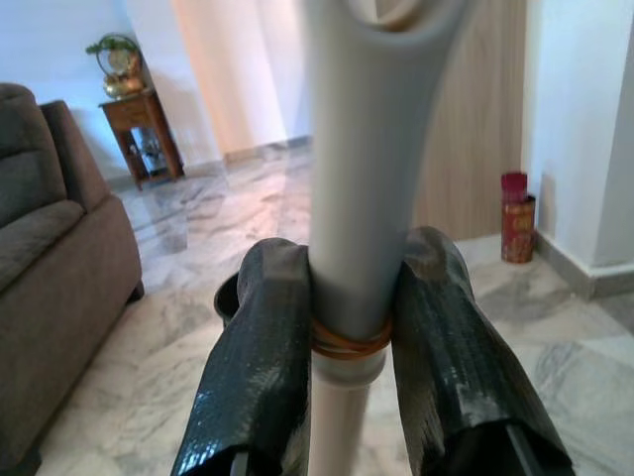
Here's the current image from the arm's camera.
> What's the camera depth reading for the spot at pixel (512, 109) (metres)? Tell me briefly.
1.313 m, roughly.
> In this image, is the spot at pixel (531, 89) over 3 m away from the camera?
nope
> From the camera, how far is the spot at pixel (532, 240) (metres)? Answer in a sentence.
The depth is 1.331 m.
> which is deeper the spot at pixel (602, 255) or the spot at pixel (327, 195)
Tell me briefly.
The spot at pixel (602, 255).
